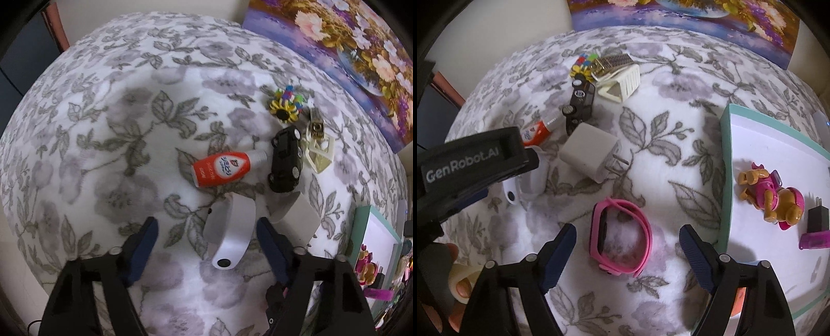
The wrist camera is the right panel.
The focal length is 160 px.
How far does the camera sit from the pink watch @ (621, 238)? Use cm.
12.8 cm

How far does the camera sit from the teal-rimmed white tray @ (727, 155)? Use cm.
11.4 cm

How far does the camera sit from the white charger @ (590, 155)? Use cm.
12.4 cm

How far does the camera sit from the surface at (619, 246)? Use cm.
12.7 cm

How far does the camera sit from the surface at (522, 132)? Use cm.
18.0 cm

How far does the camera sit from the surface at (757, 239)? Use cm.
10.5 cm

